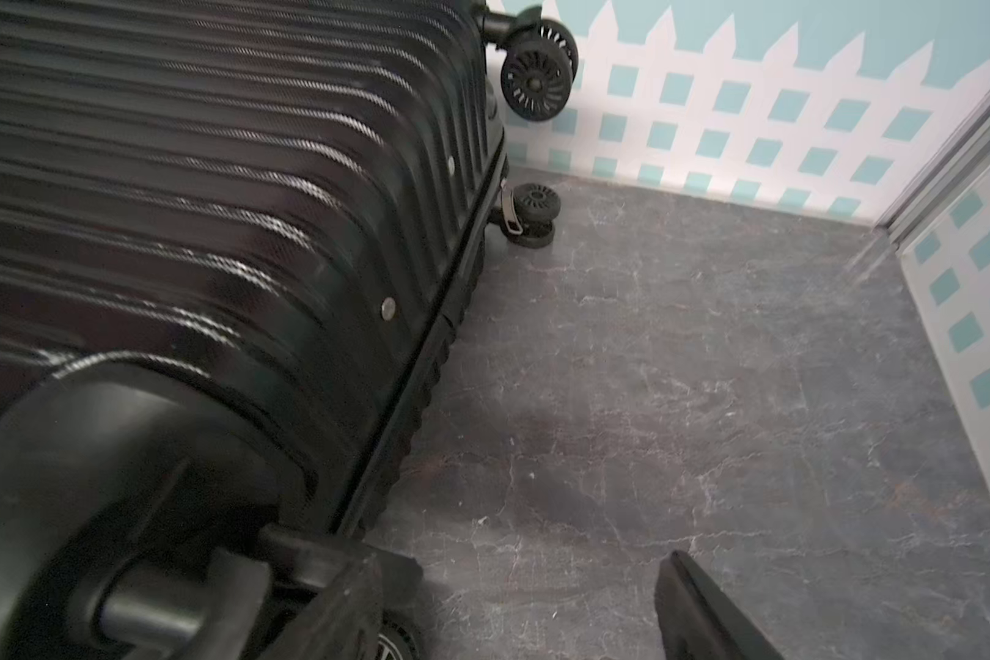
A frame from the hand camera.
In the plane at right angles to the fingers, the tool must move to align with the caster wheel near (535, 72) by 0.009 m right and 0.136 m up.
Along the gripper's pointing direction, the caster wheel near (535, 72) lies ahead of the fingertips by 0.368 m.
